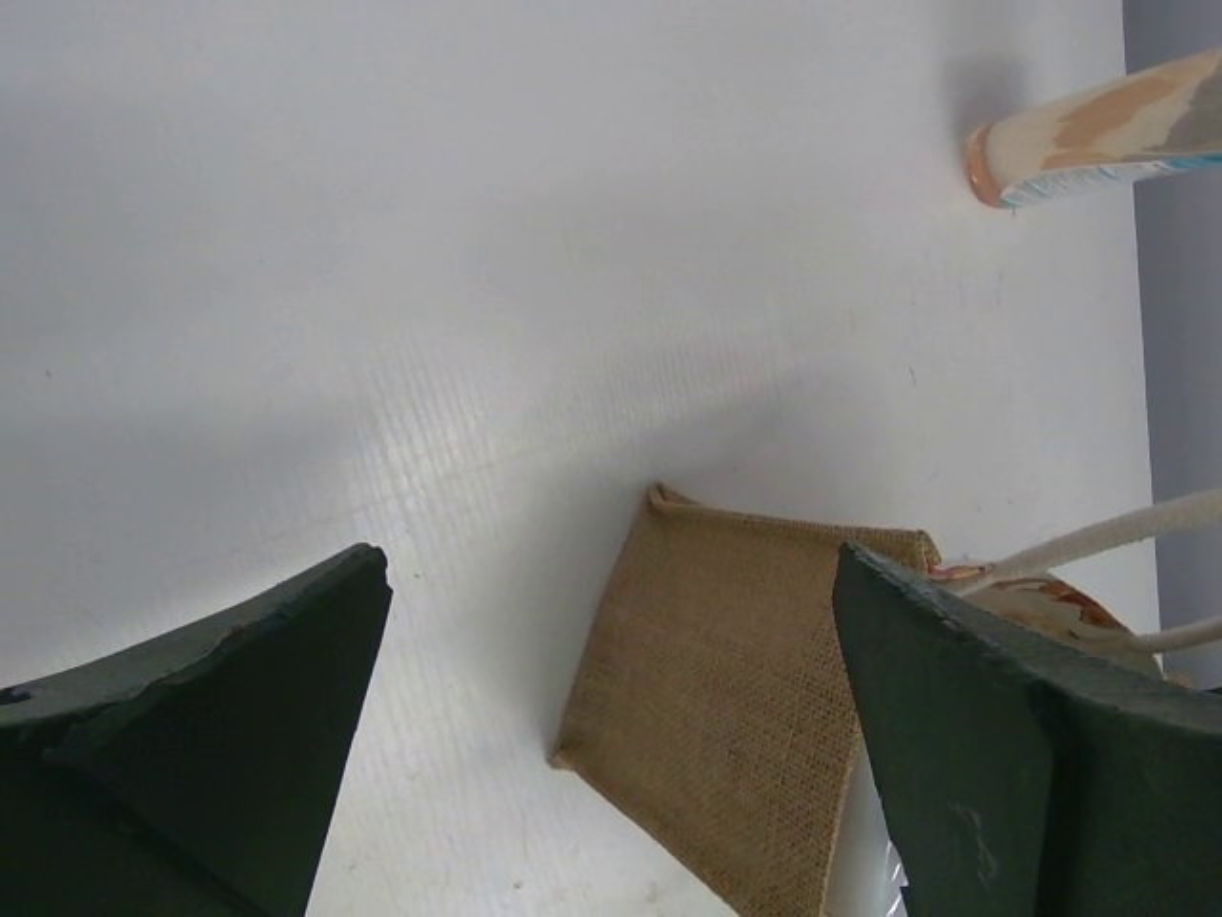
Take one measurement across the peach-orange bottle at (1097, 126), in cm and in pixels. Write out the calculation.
Real span ≈ 5.2 cm
Opposite edges: (1090, 91), (1110, 184)
Span in the image = √((1110 − 1090)² + (184 − 91)²) = 95 px
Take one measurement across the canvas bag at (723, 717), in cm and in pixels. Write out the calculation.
Real span ≈ 12.8 cm
Opposite edges: (678, 856), (788, 523)
Span in the image = √((788 − 678)² + (856 − 523)²) = 351 px
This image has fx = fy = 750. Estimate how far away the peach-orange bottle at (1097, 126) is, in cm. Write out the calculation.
Depth = focal length × real span ÷ span in the image = 750 × 5.2 ÷ 95 = 41.1 cm
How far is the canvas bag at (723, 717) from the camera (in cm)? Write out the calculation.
Depth = focal length × real span ÷ span in the image = 750 × 12.8 ÷ 351 = 27.4 cm
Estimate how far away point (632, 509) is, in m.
0.356
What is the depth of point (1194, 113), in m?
0.370
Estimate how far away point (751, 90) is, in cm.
37.3
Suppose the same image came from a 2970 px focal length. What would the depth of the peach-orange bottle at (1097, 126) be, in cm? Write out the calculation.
Depth = focal length × real span ÷ span in the image = 2970 × 5.2 ÷ 95 = 162.6 cm
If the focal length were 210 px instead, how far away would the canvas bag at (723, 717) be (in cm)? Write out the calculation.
Depth = focal length × real span ÷ span in the image = 210 × 12.8 ÷ 351 = 7.7 cm
